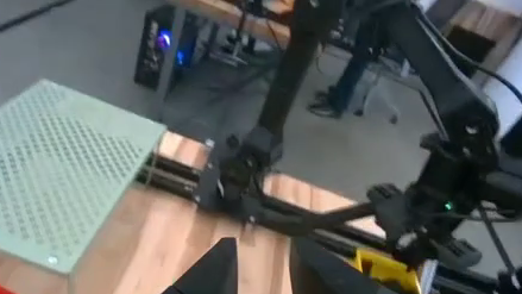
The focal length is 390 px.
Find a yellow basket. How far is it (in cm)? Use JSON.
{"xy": [378, 266], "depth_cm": 68.8}
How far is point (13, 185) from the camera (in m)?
0.451
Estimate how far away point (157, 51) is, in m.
2.405
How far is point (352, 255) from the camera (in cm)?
74.1
